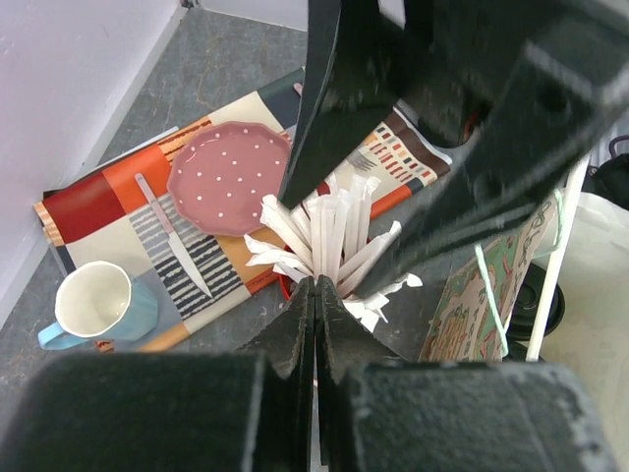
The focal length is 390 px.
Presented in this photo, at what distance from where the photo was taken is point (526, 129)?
0.316 ft

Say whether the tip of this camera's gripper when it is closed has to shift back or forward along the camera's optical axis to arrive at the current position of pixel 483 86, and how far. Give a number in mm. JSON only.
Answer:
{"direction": "back", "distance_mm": 22}

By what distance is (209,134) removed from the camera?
1.986 ft

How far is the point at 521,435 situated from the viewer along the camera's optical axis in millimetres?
30

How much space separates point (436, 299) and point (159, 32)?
26.83 inches

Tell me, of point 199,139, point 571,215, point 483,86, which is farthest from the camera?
point 199,139

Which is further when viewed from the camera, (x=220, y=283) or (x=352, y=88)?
(x=220, y=283)

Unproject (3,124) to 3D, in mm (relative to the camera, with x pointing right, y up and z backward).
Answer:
(-399, 143, -481)

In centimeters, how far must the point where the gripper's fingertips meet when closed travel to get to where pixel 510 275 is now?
22.2

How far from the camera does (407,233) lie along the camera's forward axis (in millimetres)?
144

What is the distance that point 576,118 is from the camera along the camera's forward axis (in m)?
0.08

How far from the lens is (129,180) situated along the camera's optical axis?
587 millimetres

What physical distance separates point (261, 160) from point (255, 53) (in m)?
0.24

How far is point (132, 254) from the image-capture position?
0.55m

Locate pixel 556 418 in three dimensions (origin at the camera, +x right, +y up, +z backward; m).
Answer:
(0.019, -0.015, -0.031)

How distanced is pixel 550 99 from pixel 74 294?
48.5 centimetres

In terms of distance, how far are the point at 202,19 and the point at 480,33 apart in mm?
759

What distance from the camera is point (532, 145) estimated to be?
97 millimetres

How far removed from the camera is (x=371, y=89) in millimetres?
167

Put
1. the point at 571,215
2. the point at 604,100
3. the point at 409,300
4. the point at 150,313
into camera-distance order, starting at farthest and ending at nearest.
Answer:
the point at 409,300, the point at 150,313, the point at 571,215, the point at 604,100

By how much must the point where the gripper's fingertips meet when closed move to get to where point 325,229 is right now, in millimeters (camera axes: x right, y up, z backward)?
(7, 26, -233)

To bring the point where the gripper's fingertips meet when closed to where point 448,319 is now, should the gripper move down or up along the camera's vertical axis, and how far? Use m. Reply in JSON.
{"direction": "down", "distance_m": 0.080}

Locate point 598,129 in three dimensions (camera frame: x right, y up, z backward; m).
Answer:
(0.061, 0.024, -0.084)

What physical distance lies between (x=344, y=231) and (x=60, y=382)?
35.1 centimetres

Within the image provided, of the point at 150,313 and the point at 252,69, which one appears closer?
the point at 150,313

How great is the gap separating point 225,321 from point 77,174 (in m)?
0.35

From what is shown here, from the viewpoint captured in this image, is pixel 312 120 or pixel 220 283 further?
pixel 220 283
